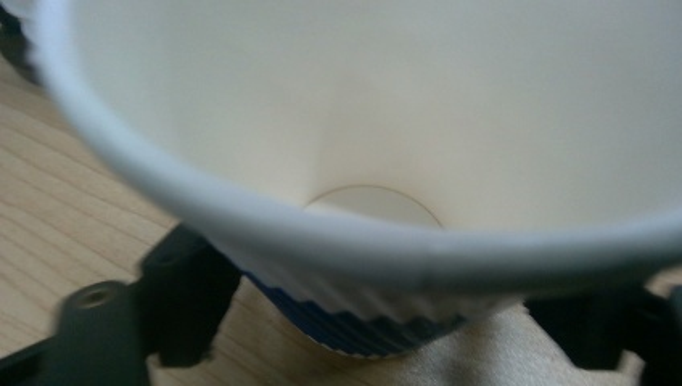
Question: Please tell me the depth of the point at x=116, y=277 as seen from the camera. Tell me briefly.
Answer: Estimated at 11.7 cm.

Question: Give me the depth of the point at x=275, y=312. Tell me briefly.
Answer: 10.8 cm, roughly.

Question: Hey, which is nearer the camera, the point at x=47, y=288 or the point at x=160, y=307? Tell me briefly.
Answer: It looks like the point at x=160, y=307 is nearer.

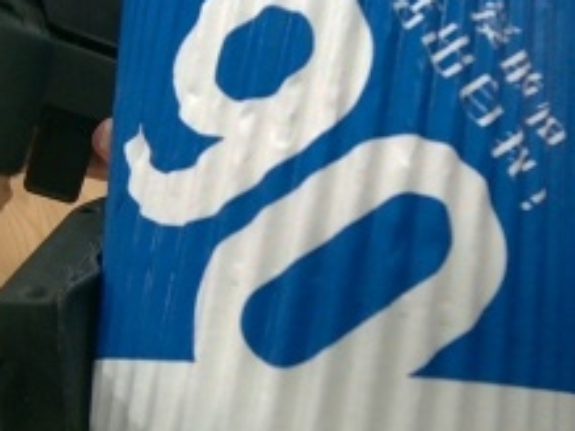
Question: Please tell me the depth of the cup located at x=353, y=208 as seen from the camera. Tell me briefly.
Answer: Estimated at 5.6 cm.

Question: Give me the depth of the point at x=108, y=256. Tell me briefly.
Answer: 7.0 cm, roughly.

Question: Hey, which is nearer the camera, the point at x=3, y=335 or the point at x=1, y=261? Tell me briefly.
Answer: It looks like the point at x=3, y=335 is nearer.

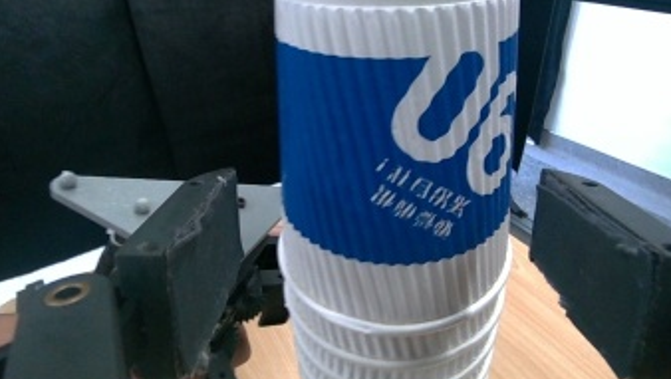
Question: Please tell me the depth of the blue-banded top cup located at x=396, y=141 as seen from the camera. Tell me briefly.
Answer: Estimated at 9.5 cm.

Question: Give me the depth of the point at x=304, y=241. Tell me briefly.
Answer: 11.9 cm, roughly.

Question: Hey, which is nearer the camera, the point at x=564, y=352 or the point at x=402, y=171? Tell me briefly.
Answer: It looks like the point at x=402, y=171 is nearer.

